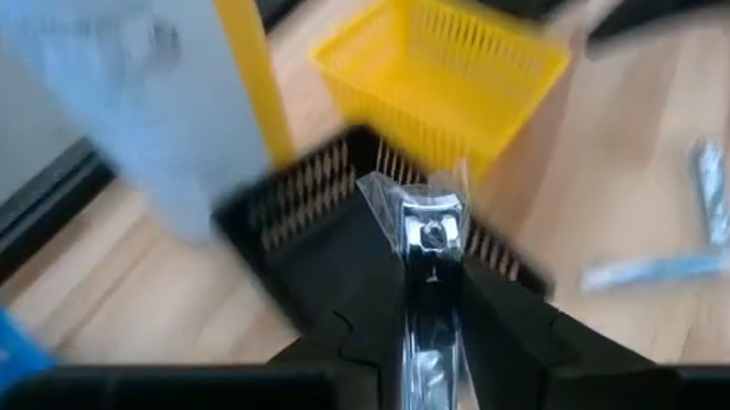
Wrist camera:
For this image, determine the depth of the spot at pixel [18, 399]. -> about 3.7 centimeters
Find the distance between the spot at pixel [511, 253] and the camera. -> about 22.8 centimeters
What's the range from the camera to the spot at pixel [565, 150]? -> about 32.7 centimeters
